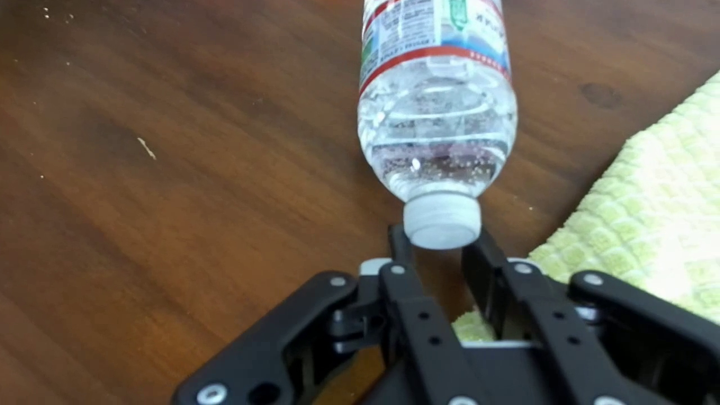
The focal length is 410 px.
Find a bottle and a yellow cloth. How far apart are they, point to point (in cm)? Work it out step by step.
Bottle: pixel (436, 106), depth ~ 14.2 cm
Yellow cloth: pixel (638, 234), depth ~ 15.1 cm
Gap in the image plane ~ 8.8 cm
Depth gap = 15.1 - 14.2 = 0.9 cm
Total distance = sqrt(gap in the image plane**2 + depth gap**2) = sqrt(8.8**2 + 0.9**2) = 8.8 cm
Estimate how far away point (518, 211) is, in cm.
19.6
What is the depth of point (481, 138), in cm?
14.5
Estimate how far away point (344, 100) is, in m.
0.217
